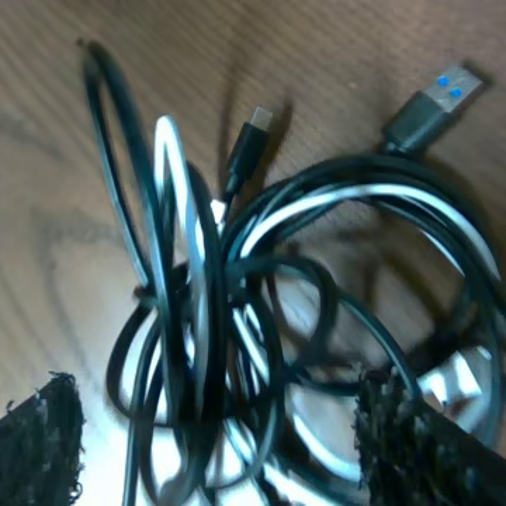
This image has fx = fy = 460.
Query: How much distance separates the camera from the USB plug near (439,103) in cm?
Result: Around 14.5 centimeters.
Query: Is the gripper to the left of the USB plug near (439,103) in the image?
Result: yes
